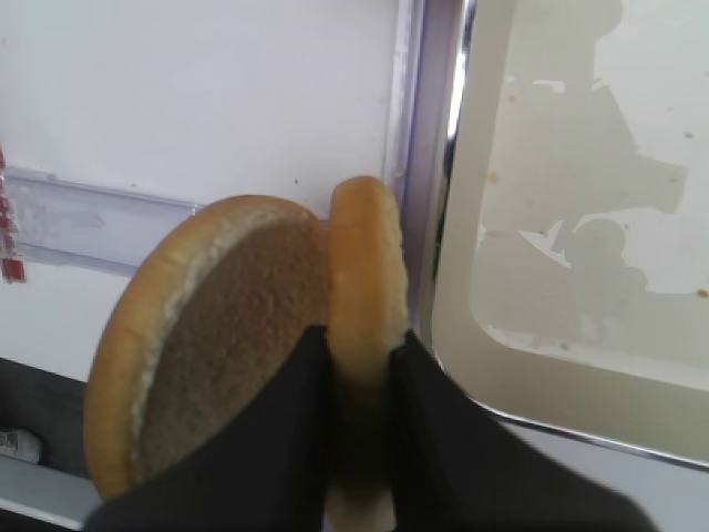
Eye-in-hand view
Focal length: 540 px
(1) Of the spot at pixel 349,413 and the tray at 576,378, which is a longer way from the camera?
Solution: The tray at 576,378
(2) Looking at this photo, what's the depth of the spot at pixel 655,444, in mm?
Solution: Roughly 155 millimeters
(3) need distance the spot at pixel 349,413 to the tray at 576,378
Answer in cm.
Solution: Roughly 9.9 centimeters
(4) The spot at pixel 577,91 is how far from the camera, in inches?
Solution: Roughly 5.9 inches
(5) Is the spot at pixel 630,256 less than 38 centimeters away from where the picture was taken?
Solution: Yes
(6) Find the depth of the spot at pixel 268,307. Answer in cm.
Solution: Roughly 14.8 centimeters
